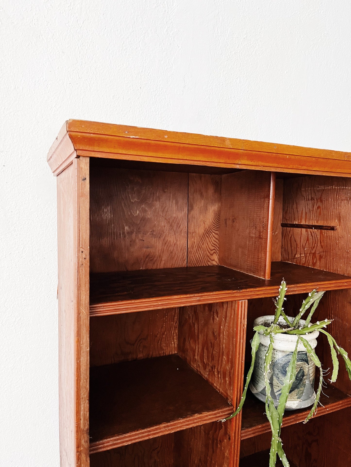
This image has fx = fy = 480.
The real-world length of the glazed stoneware pot at (281, 365) comes to approximately 170 mm.
